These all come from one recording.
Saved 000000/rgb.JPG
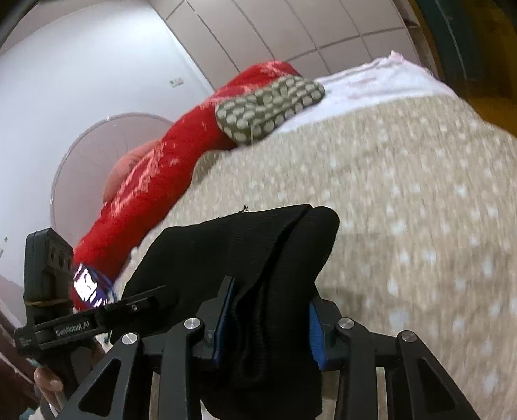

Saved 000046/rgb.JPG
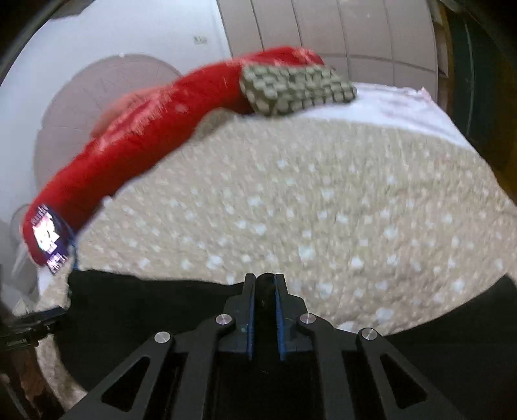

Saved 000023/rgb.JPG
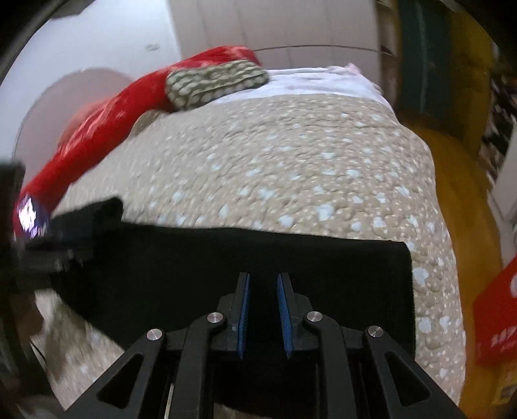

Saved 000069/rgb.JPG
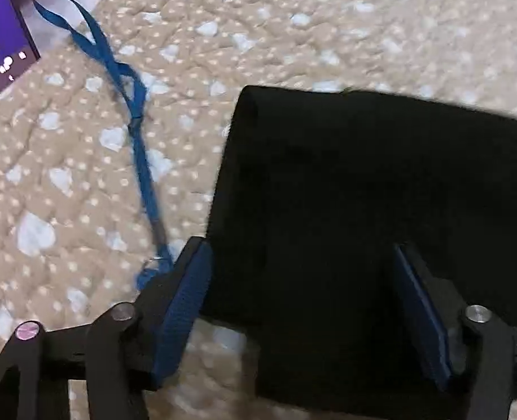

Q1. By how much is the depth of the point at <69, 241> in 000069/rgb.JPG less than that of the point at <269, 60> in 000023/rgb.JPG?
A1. 131.8 cm.

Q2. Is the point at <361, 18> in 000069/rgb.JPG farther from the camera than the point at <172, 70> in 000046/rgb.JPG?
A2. No.

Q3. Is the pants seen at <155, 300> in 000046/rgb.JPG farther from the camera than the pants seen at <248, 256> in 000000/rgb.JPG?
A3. Yes.

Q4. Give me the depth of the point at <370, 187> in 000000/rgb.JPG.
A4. 24.8 cm.

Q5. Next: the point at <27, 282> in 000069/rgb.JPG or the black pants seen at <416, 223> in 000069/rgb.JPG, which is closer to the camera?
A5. The point at <27, 282> in 000069/rgb.JPG.

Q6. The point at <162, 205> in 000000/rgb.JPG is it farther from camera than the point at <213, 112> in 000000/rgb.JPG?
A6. No.

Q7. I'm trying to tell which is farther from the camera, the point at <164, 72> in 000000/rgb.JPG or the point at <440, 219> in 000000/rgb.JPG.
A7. The point at <164, 72> in 000000/rgb.JPG.

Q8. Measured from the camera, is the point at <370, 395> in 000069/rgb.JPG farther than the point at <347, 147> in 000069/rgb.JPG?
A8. No.

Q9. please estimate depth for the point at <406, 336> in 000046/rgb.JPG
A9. 10.7 cm.

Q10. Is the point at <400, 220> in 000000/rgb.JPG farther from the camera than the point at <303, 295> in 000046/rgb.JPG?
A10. Yes.

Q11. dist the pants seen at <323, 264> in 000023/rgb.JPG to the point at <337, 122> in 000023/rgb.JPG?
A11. 27.7 cm.

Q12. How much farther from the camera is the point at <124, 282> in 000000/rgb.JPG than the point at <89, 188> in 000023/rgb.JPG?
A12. 8.6 cm.

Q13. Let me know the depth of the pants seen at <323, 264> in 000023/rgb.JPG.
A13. 12.3 cm.

